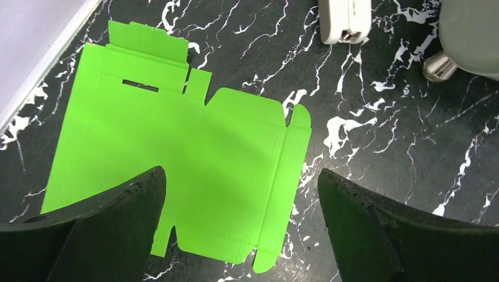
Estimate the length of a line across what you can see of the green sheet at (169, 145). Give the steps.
Real size ≈ 22.9 cm
Endpoints: (65, 118), (298, 178)
Apparent size = √((298 - 65)² + (178 - 118)²) = 241 px
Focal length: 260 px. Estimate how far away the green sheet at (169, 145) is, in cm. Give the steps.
Depth = focal length · real size / apparent size = 260 · 22.9 / 241 = 24.7 cm
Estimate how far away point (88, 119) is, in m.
0.239
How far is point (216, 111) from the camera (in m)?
0.242
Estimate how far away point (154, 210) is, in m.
0.131
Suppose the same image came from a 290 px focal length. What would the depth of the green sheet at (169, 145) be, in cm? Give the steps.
Depth = focal length · real size / apparent size = 290 · 22.9 / 241 = 27.6 cm
